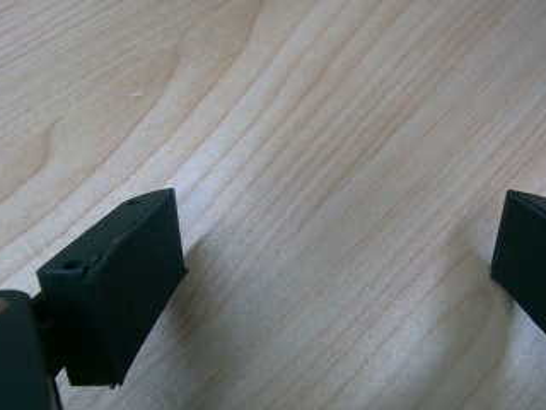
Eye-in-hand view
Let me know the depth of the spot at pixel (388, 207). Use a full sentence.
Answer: The camera sees the spot at pixel (388, 207) at a depth of 10.6 centimeters.
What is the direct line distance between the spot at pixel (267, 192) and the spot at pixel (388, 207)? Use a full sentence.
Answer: Measured in 3D, the distance from the spot at pixel (267, 192) to the spot at pixel (388, 207) is 3.6 centimeters.
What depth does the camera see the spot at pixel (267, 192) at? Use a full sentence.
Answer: The spot at pixel (267, 192) appears at a camera distance of 11.2 centimeters.
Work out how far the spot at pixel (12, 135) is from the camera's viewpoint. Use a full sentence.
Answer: The distance between the camera and the spot at pixel (12, 135) comes out to 12.9 centimeters.
